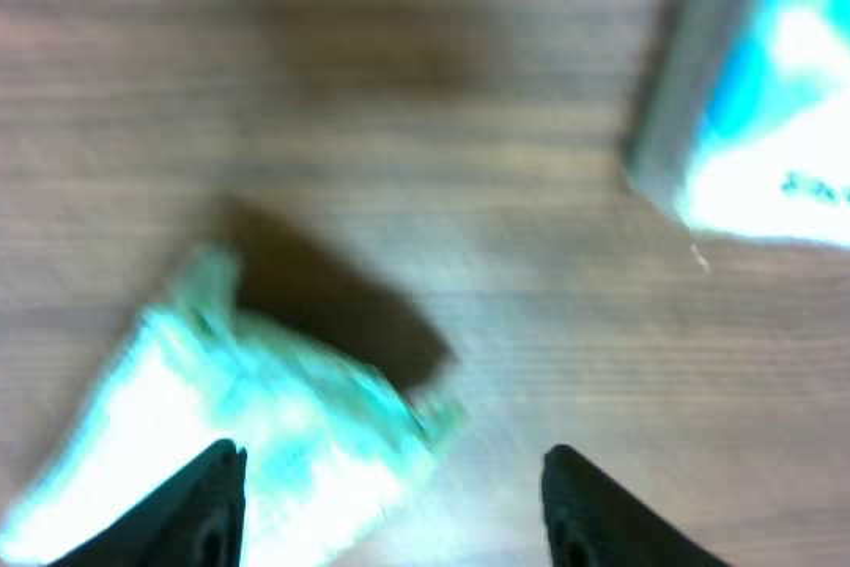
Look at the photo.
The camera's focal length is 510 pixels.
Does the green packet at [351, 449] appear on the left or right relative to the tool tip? Left
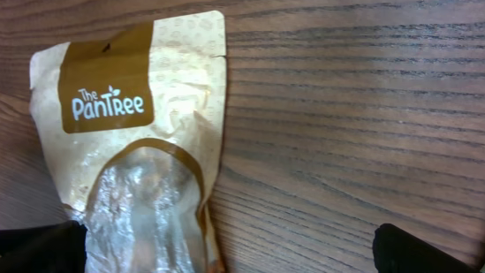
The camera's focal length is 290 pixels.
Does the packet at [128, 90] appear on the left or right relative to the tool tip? Left
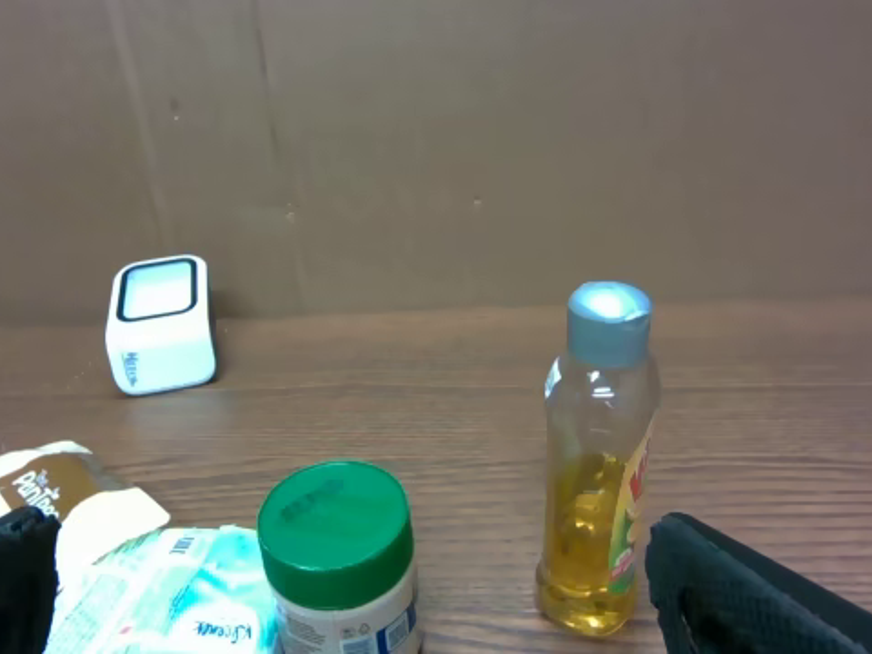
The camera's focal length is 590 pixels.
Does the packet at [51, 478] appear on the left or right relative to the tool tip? Left
